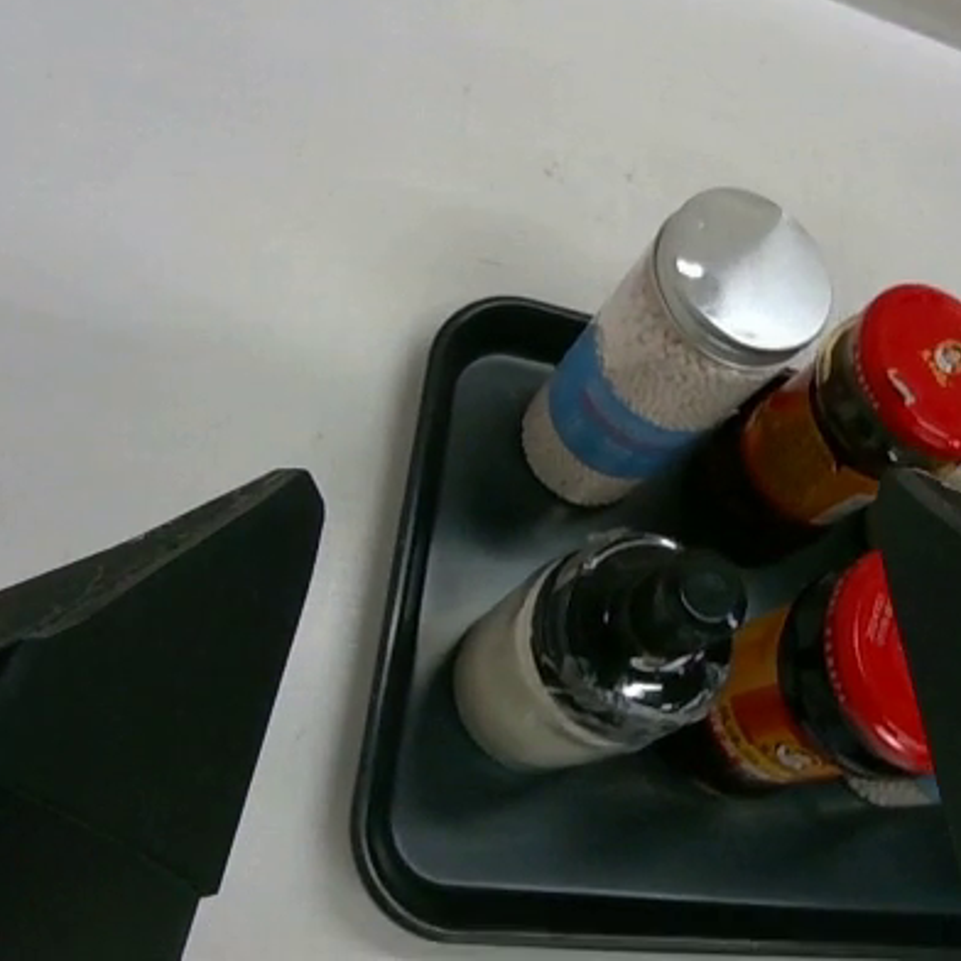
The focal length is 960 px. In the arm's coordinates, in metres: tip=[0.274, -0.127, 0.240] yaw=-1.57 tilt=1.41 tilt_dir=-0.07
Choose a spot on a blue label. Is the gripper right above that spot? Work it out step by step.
Blue label: pixel (601, 432)
Spot straight below the gripper: (343, 730)
Gap right in the image ≈ 0.066 m
Gap up in the image ≈ 0.097 m
Image right, in the arm's axes = (cos(yaw), sin(yaw)) = (cos(-1.57), sin(-1.57)) = (0.001, -1.000)
Image up, in the arm's axes = (-sin(yaw), cos(yaw)) = (1.000, 0.001)
Move = gap right × image right + gap up × image up = 0.066 × (0.001, -1.000) + 0.097 × (1.000, 0.001) = (0.097, -0.066) m
Goal = tip + move = (0.274, -0.127) + (0.097, -0.066) = (0.371, -0.193) m
Length of the move = √(0.097² + (-0.066)²) = 0.117 m
Lined up (within 0.02 m)? 0.117 ≥ 0.02, so no
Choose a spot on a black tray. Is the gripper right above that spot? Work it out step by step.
Black tray: pixel (611, 851)
Spot straight below the gripper: (343, 730)
Gap right in the image ≈ 0.101 m
Gap up in the image ≈ -0.036 m
Image right, in the arm's axes = (cos(yaw), sin(yaw)) = (cos(-1.57), sin(-1.57)) = (0.001, -1.000)
Image up, in the arm's axes = (-sin(yaw), cos(yaw)) = (1.000, 0.001)
Move = gap right × image right + gap up × image up = 0.101 × (0.001, -1.000) + (-0.036) × (1.000, 0.001) = (-0.036, -0.101) m
Goal = tip + move = (0.274, -0.127) + (-0.036, -0.101) = (0.238, -0.228) m
Length of the move = √((-0.036)² + (-0.101)²) = 0.107 m
Lined up (within 0.02 m)? 0.107 ≥ 0.02, so no
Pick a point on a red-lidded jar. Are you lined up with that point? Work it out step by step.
Red-lidded jar: pixel (913, 386)
Spot straight below the gripper: (343, 730)
Gap right in the image ≈ 0.148 m
Gap up in the image ≈ 0.098 m
Image right, in the arm's axes = (cos(yaw), sin(yaw)) = (cos(-1.57), sin(-1.57)) = (0.001, -1.000)
Image up, in the arm's axes = (-sin(yaw), cos(yaw)) = (1.000, 0.001)
Move = gap right × image right + gap up × image up = 0.148 × (0.001, -1.000) + 0.098 × (1.000, 0.001) = (0.098, -0.148) m
Goal = tip + move = (0.274, -0.127) + (0.098, -0.148) = (0.372, -0.275) m
Length of the move = √(0.098² + (-0.148)²) = 0.178 m
Lined up (within 0.02 m)? 0.178 ≥ 0.02, so no
